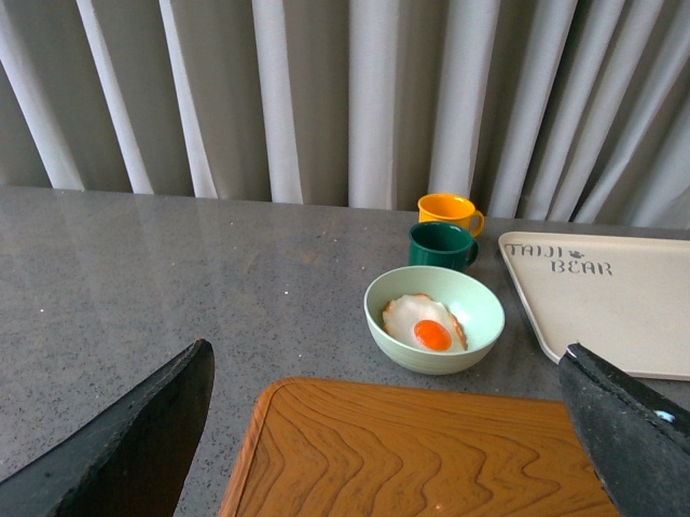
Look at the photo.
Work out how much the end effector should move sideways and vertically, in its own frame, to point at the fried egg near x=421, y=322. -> 6.6 cm right and 18.8 cm down.
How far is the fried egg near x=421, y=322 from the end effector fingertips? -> 32.4 cm.
